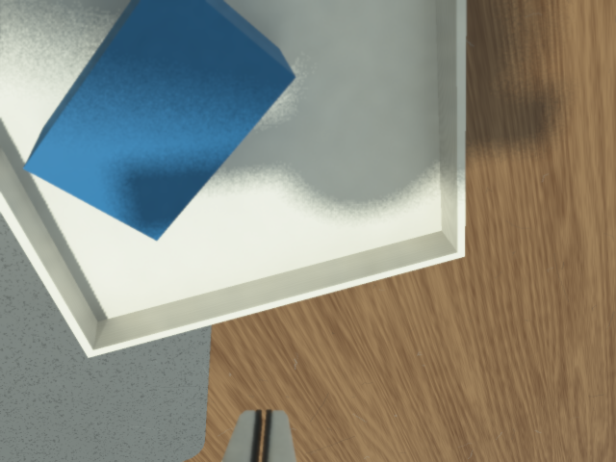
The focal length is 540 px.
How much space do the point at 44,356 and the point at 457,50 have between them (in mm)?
212

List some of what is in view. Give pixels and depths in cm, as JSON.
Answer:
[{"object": "block", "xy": [160, 110], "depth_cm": 15.8}, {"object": "tray", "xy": [280, 196], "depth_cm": 21.8}]

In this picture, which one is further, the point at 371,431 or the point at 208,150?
the point at 371,431

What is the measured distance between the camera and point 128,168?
16.5cm

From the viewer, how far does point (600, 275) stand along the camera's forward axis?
28.9 centimetres

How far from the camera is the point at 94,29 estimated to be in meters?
0.170

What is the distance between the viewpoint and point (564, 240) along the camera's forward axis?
26.9cm

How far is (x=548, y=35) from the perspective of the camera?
207 millimetres

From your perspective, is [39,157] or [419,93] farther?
[419,93]

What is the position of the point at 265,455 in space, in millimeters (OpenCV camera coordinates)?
(-9, 46, 112)

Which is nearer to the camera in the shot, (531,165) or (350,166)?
(350,166)

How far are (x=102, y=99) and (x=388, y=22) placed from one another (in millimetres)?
99

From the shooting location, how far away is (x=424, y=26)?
7.54 inches

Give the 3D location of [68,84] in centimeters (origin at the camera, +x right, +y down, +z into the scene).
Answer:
(-7.8, -4.8, 17.8)

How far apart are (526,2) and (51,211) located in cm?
19.0

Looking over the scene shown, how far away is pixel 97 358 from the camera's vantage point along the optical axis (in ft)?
0.816

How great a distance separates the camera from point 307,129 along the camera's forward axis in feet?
0.669

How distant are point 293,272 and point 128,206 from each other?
87 millimetres
